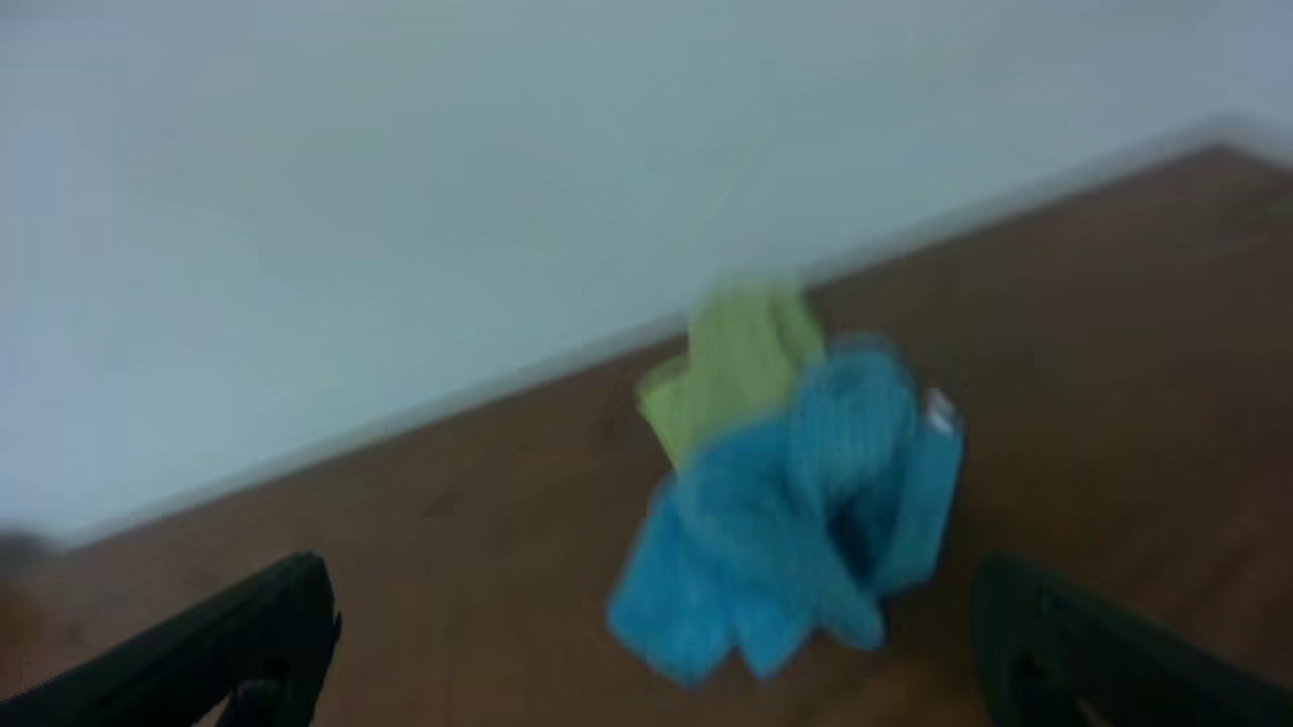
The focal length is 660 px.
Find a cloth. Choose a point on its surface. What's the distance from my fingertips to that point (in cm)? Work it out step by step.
Where the fingertips would meet: pixel (639, 601), depth ≈ 9.5 cm
Cloth: pixel (792, 532), depth ≈ 33.1 cm
Forward = object depth - fingertip depth = 33.1 - 9.5 = 23.6 cm
Right of the fingertips ≈ 7.7 cm
Down from the fingertips ≈ 5.2 cm
Total distance = sqrt(forward^2 + right^2 + down^2) = sqrt(23.6^2 + 7.7^2 + 5.2^2) = 25.4 cm
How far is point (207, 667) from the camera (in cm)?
6.9
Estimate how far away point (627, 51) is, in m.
0.435
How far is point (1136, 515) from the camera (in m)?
0.319
